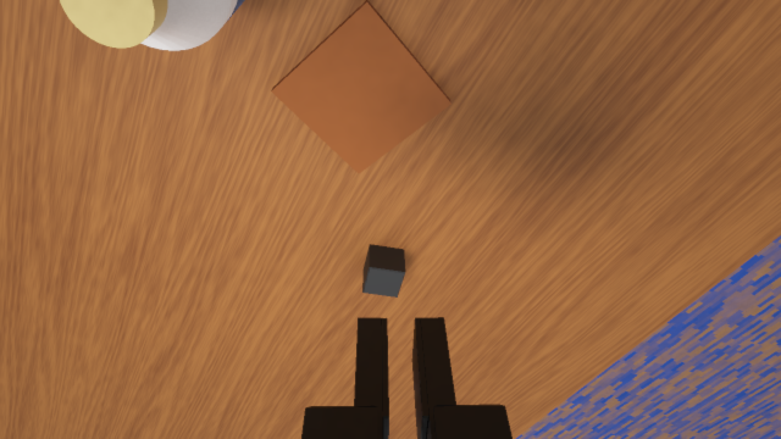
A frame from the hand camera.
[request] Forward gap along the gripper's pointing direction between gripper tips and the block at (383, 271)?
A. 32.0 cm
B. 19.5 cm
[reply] B. 19.5 cm
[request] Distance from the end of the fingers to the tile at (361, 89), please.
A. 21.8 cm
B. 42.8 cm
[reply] A. 21.8 cm
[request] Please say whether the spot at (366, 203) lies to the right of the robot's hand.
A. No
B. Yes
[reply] A. No
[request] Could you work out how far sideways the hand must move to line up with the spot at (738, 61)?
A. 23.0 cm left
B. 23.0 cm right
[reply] B. 23.0 cm right
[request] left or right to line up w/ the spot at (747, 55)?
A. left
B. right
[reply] B. right
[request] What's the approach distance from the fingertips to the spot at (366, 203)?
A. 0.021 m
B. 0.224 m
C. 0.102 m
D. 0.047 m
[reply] B. 0.224 m
